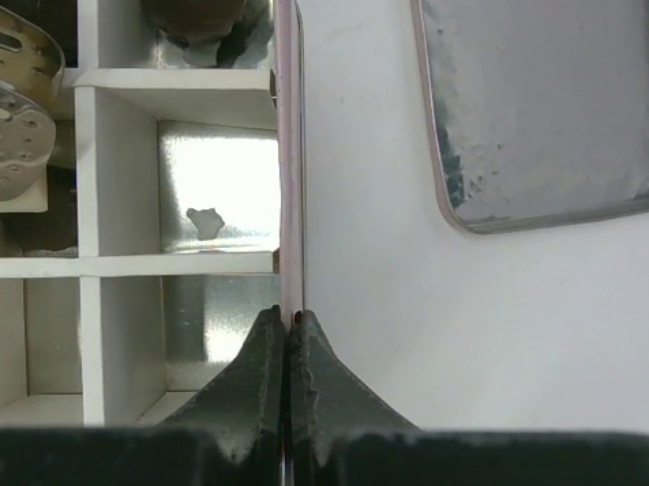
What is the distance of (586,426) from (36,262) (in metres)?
0.320

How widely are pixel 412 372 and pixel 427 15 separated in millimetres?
182

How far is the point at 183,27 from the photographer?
167 mm

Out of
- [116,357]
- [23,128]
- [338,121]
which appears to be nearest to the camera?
[23,128]

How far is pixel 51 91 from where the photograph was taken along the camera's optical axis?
137 millimetres

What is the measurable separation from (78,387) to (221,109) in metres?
0.099

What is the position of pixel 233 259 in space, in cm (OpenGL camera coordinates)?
(-2.1, -0.4, -13.7)

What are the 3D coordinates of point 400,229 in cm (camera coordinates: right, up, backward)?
(3.8, 0.7, -29.8)

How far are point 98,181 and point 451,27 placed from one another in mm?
232

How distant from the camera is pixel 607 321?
35.3 cm

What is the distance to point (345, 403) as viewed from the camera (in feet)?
0.281

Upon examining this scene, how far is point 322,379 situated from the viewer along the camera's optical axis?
0.096 meters

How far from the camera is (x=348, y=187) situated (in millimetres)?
287

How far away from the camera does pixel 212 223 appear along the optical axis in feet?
0.614

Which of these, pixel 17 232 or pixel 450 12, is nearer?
pixel 17 232

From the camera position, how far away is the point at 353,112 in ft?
0.950

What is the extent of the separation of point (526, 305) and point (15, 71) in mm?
278

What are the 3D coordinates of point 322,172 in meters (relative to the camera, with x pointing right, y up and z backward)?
(-0.001, 0.034, -0.282)

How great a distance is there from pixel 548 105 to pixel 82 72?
27.3 cm

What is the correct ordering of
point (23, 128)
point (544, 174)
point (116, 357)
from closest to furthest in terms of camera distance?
1. point (23, 128)
2. point (116, 357)
3. point (544, 174)

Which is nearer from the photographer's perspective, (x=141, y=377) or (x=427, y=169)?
(x=141, y=377)

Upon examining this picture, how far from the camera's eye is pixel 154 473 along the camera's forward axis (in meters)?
0.032

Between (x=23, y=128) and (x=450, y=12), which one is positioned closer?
(x=23, y=128)
